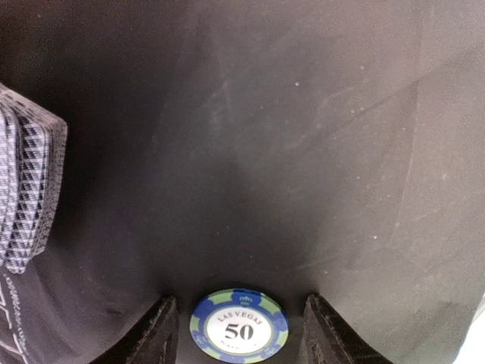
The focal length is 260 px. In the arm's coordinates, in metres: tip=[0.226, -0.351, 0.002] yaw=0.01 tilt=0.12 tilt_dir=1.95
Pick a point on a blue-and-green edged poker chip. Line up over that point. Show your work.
Blue-and-green edged poker chip: at (239, 327)
Where the gripper would land: (241, 309)
Error right in the image ≈ -0.001 m
Error up in the image ≈ 0.000 m
Image right, in the arm's axes = (cos(yaw), sin(yaw)) = (cos(0.01), sin(0.01)) = (1.000, 0.010)
Image up, in the arm's axes = (-sin(yaw), cos(yaw)) = (-0.010, 1.000)
Move = error right × image right + error up × image up = -0.001 × (1.000, 0.010) + 0.000 × (-0.010, 1.000) = (-0.001, 0.000) m
Target = tip + move = (0.226, -0.351) + (-0.001, 0.000) = (0.225, -0.351) m
Length of the move = √((-0.001)² + 0.000²) = 0.001 m
Lined up before the move (within 0.02 m)? 0.001 < 0.02, so yes
